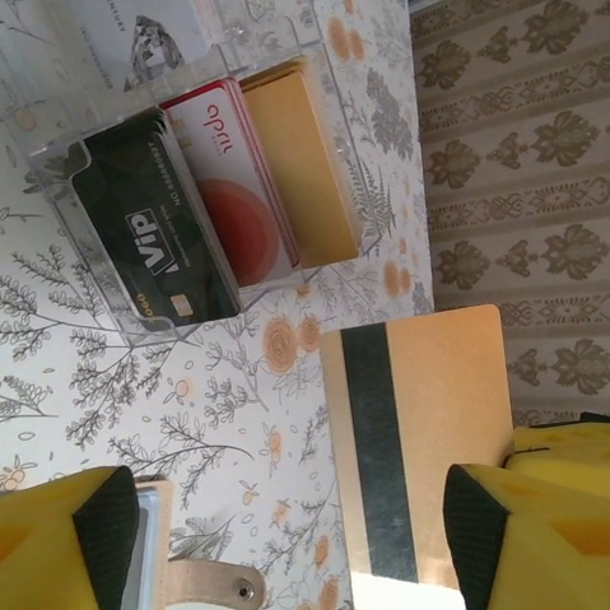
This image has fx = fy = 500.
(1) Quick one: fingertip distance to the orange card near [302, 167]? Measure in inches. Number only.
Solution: 6.3
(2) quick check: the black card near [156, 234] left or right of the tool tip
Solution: left
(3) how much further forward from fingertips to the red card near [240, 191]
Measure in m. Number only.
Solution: 0.146
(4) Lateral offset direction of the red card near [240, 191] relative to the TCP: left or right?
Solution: left
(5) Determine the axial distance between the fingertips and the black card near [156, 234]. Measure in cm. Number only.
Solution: 14.1
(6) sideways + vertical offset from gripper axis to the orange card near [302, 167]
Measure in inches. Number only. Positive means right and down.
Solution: (0.3, -1.2)
